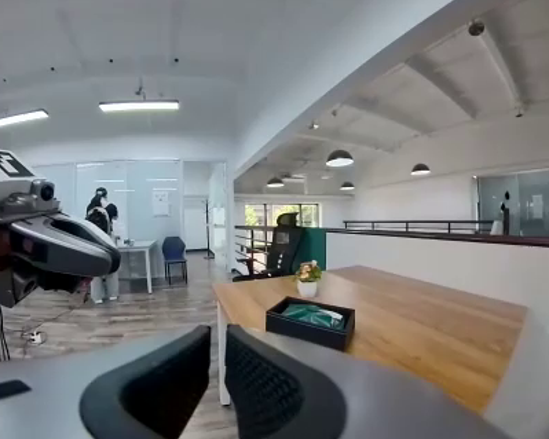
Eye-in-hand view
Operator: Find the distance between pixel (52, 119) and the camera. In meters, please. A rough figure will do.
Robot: roughly 2.57 meters
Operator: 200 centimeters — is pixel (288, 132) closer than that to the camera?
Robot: no
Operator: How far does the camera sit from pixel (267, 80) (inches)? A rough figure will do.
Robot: roughly 106 inches
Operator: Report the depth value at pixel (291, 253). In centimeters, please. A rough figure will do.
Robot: roughly 218 centimeters
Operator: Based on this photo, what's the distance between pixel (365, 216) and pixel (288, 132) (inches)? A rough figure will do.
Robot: roughly 219 inches
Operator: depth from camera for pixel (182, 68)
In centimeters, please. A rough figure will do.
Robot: roughly 289 centimeters
